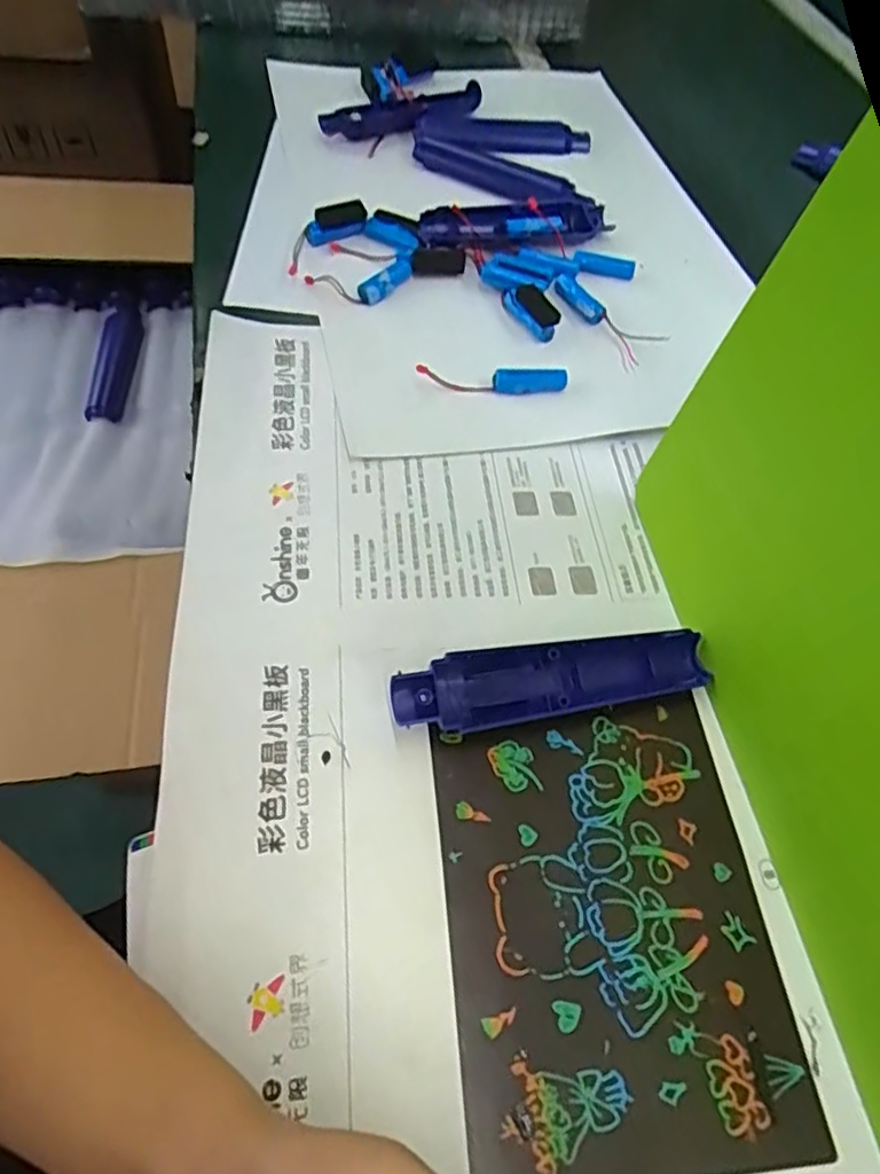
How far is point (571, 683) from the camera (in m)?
0.364
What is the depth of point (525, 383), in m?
0.506
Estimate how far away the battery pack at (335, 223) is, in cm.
58.3
